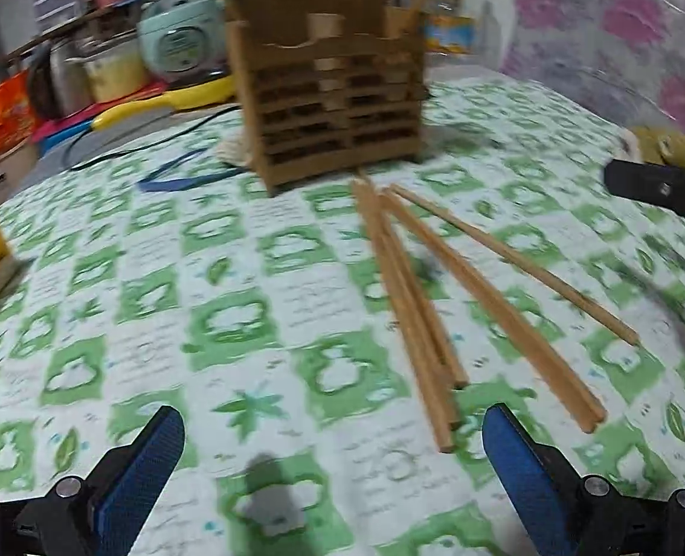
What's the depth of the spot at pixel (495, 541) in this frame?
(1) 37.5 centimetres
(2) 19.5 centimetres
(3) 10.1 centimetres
(3) 10.1 centimetres
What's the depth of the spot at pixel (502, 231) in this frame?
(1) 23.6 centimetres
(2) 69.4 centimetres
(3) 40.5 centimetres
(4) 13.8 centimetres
(1) 23.6 centimetres
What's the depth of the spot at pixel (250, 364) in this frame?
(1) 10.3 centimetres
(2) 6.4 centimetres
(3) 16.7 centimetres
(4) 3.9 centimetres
(3) 16.7 centimetres
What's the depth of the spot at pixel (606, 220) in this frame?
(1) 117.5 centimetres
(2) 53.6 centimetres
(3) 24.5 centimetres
(3) 24.5 centimetres
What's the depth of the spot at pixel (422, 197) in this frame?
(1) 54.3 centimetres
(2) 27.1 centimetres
(2) 27.1 centimetres
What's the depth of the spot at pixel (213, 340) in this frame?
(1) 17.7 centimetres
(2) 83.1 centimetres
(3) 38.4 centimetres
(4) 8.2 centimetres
(1) 17.7 centimetres
